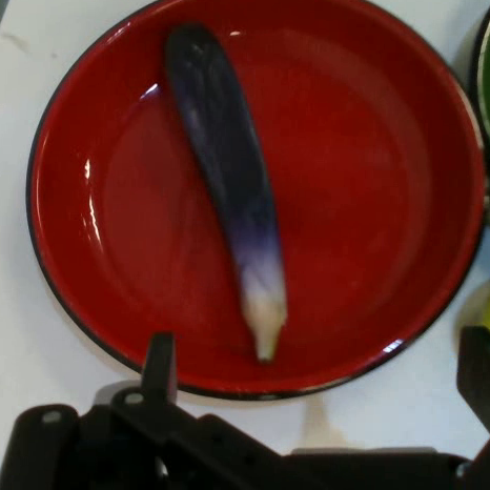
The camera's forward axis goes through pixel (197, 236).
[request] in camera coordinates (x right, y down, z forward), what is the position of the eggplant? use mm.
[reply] [17, -33, 339]
